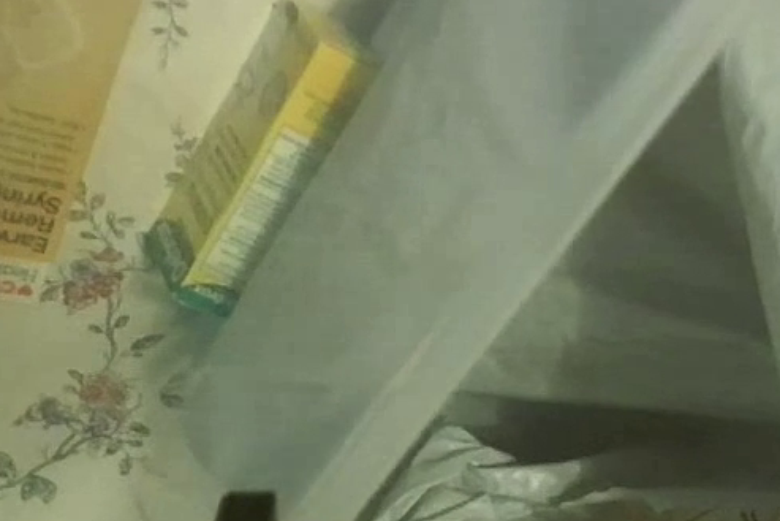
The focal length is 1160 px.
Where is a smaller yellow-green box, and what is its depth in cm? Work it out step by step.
Position in the image: (302, 76)
Edges: (177, 296), (333, 22)
Span in the image = √((333 − 177)² + (296 − 22)²) = 315 px
Actual span ≈ 10.6 cm
Depth = focal length × actual span / span in the image = 1160 × 10.6 / 315 = 39.0 cm
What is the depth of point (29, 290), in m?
0.42
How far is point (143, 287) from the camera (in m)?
0.45
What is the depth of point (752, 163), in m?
0.25
